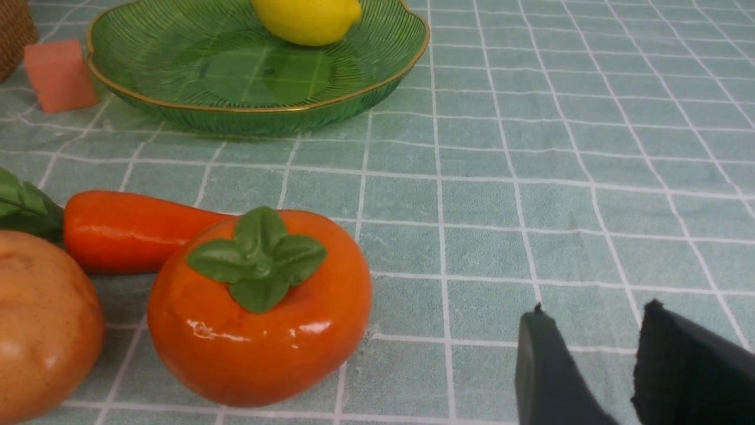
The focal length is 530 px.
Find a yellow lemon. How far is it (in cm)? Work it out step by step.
Pixel: (310, 22)
Opposite edges: (262, 23), (354, 23)
Size in pixels = 354 - 262 = 92 px
Real size ≈ 7.6 cm
Distance from the camera = focal length * real size / size in pixels = 530 * 7.6 / 92 = 43.8 cm
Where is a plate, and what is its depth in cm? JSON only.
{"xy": [187, 58], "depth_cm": 44.0}
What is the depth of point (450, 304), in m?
0.272
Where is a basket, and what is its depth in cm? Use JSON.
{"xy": [19, 34], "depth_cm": 43.1}
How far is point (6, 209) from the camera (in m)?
0.257
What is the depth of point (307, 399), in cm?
23.2
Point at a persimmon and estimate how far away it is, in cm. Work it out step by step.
Pixel: (261, 296)
Opposite edges: (155, 348), (367, 266)
Size in pixels = sqrt((367 - 155)^2 + (348 - 266)^2) = 227 px
Real size ≈ 8.8 cm
Distance from the camera = focal length * real size / size in pixels = 530 * 8.8 / 227 = 20.5 cm
